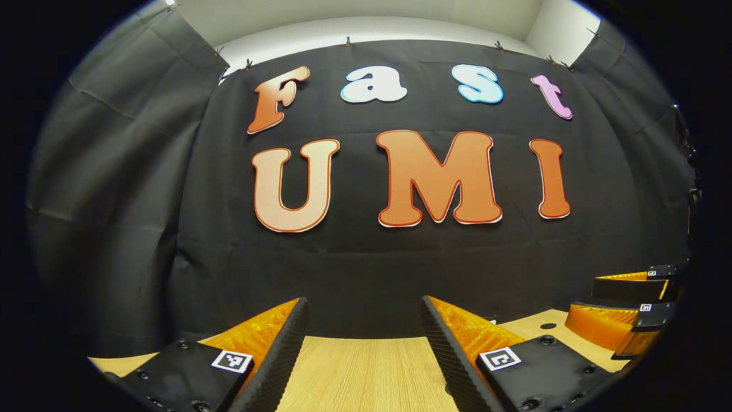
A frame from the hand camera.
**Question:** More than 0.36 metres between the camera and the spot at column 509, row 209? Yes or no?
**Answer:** Yes.

